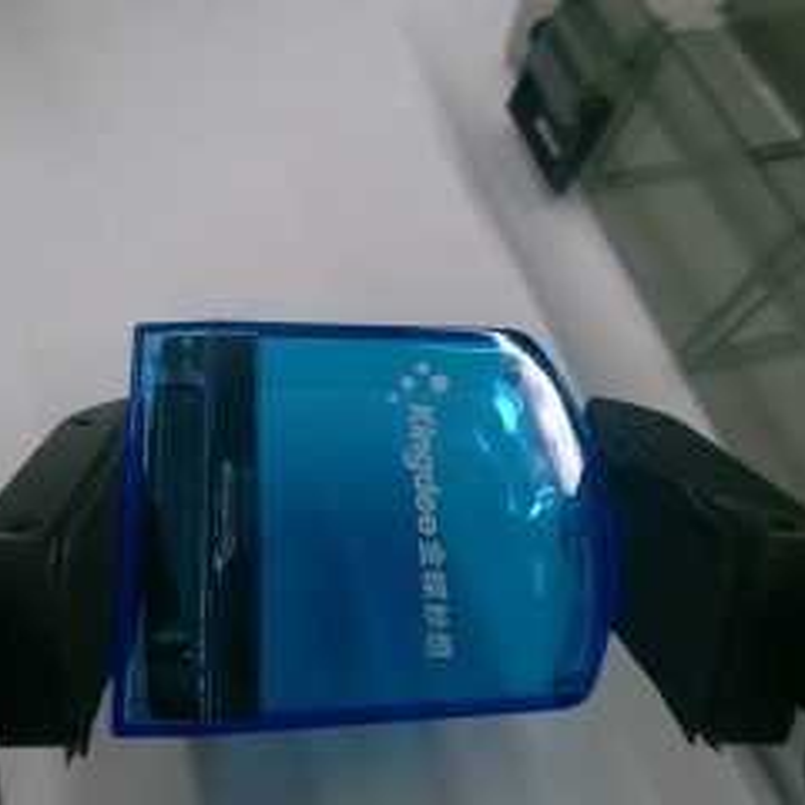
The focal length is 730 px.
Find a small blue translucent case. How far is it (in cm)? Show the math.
Pixel: (370, 534)
Endpoints: (125, 528), (612, 528)
Apparent size = 612 - 125 = 487 px
Physical size ≈ 5.2 cm
Depth = focal length · physical size / apparent size = 730 · 5.2 / 487 = 7.8 cm
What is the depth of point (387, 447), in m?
0.079
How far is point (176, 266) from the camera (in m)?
0.152
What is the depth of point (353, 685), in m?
0.071
